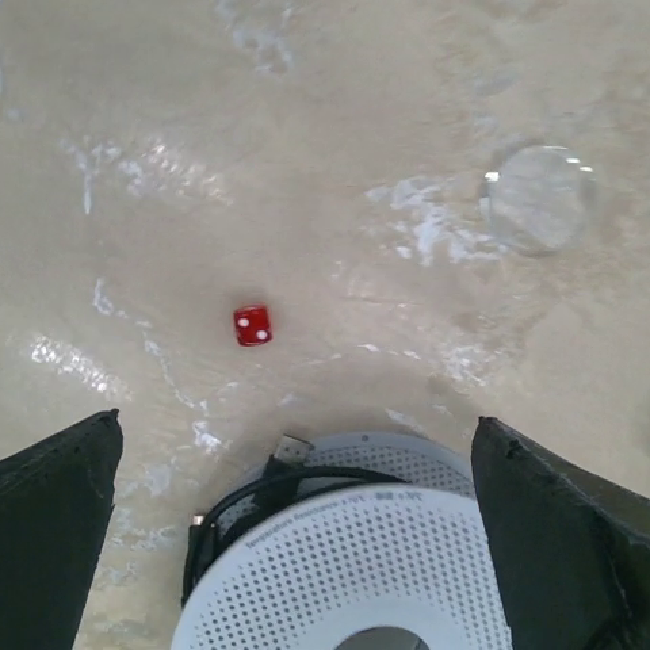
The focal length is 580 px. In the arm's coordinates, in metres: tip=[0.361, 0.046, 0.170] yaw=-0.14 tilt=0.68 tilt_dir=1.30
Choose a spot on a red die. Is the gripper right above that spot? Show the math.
Red die: at (249, 317)
Where the gripper would land: (277, 327)
Error right in the picture ≈ -0.014 m
Error up in the picture ≈ 0.008 m
Picture right, in the arm's axes = (cos(yaw), sin(yaw)) = (cos(-0.14), sin(-0.14)) = (0.990, -0.140)
Picture up, in the arm's axes = (-sin(yaw), cos(yaw)) = (0.140, 0.990)
Move = error right × picture right + error up × picture up = -0.014 × (0.990, -0.140) + 0.008 × (0.140, 0.990) = (-0.013, 0.010) m
Goal = tip + move = (0.361, 0.046) + (-0.013, 0.010) = (0.348, 0.056) m
Length of the move = √((-0.013)² + 0.010²) = 0.016 m
Lined up (within 0.02 m)? 0.016 < 0.02, so yes
